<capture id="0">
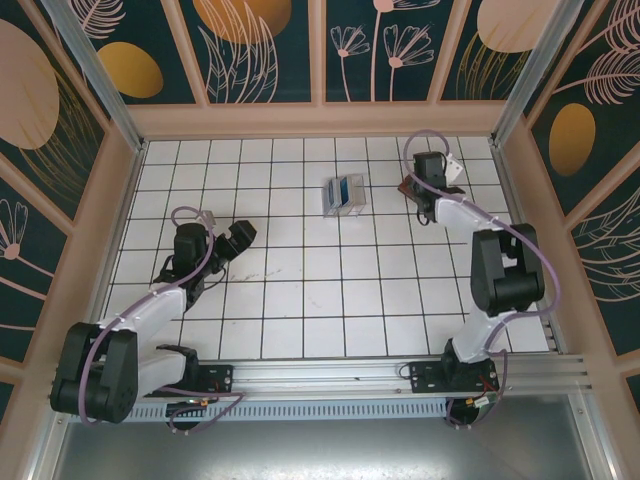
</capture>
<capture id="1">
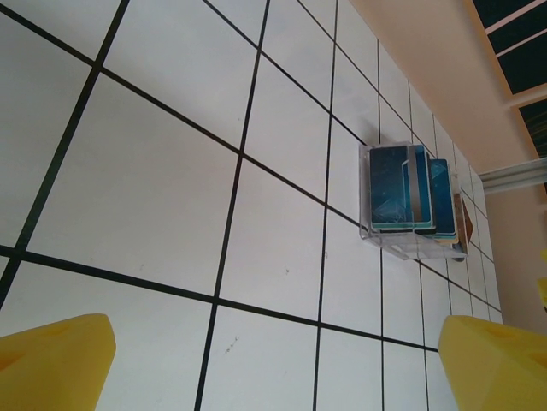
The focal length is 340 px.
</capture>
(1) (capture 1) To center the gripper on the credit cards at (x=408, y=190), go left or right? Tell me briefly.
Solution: The answer is right.
